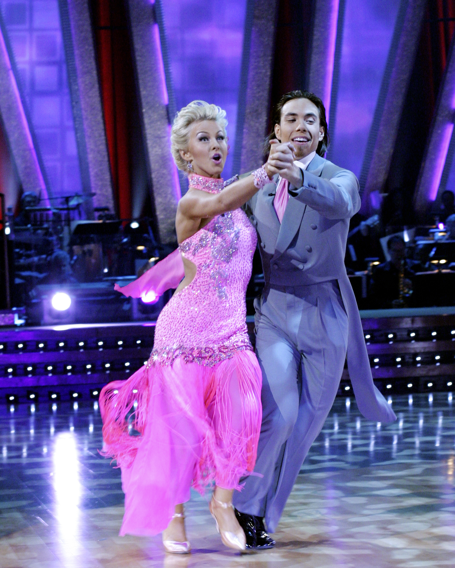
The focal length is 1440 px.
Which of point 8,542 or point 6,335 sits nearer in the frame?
point 8,542

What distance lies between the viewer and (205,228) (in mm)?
4789

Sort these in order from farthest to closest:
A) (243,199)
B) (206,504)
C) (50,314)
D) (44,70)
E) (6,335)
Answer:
(44,70)
(50,314)
(6,335)
(206,504)
(243,199)

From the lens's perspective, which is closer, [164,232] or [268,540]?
[268,540]

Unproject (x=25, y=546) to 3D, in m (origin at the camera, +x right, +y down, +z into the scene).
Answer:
(-0.68, 0.89, 4.84)

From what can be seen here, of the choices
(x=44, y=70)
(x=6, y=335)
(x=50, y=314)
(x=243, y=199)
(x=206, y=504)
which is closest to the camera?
(x=243, y=199)

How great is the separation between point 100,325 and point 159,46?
574 centimetres

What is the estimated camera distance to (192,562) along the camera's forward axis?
14.4 feet

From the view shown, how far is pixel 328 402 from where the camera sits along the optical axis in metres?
4.79

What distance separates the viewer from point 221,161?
488 cm

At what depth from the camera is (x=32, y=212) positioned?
16516 mm

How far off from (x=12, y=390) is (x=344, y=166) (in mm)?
7193

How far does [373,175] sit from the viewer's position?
1761 cm

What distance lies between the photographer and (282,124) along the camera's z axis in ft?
15.9

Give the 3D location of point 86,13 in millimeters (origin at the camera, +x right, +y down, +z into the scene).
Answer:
(-1631, -3138, 16641)

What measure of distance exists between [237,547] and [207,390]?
1.75ft

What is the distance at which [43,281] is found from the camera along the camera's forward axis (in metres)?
15.5

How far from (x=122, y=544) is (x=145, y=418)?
44cm

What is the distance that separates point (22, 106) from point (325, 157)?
3688 millimetres

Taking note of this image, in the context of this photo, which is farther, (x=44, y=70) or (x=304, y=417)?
(x=44, y=70)

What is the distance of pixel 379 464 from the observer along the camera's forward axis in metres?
7.02

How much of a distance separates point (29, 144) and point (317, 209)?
12845 millimetres

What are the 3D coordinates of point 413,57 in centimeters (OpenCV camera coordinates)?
(224, -273, 1730)
